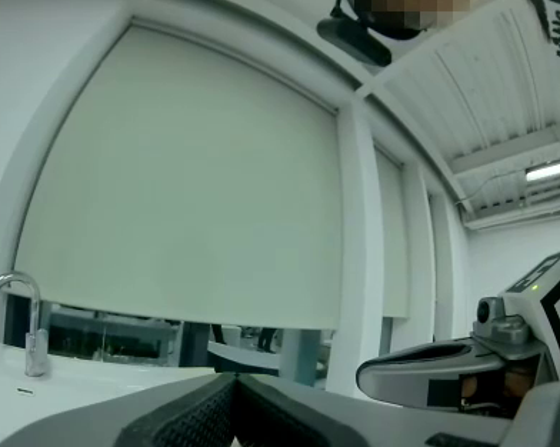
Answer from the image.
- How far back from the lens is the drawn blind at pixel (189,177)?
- Maybe 84.7 centimetres.
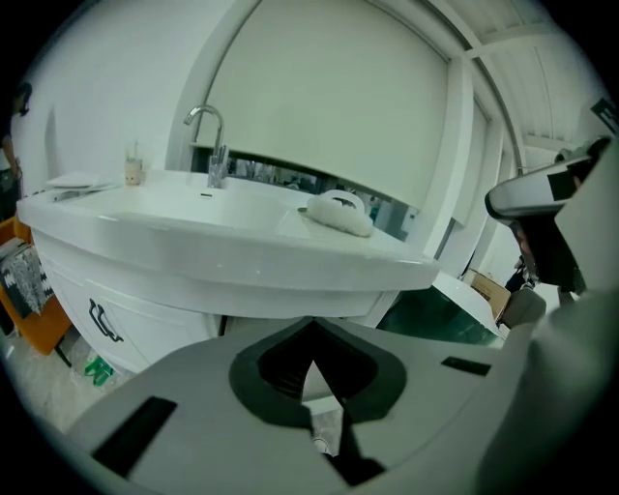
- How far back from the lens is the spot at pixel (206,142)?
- Maybe 52.9 centimetres.
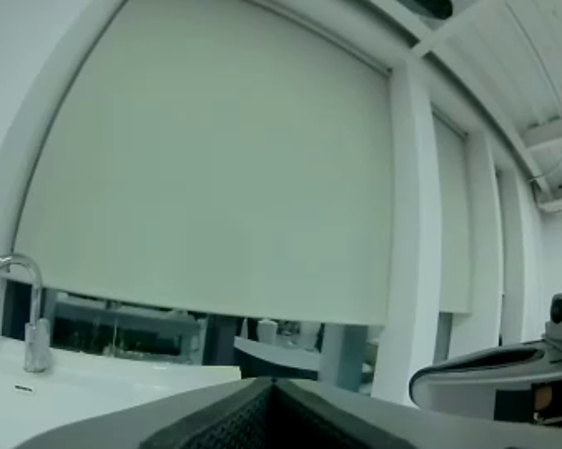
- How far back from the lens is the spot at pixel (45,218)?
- Maybe 59.2 centimetres.
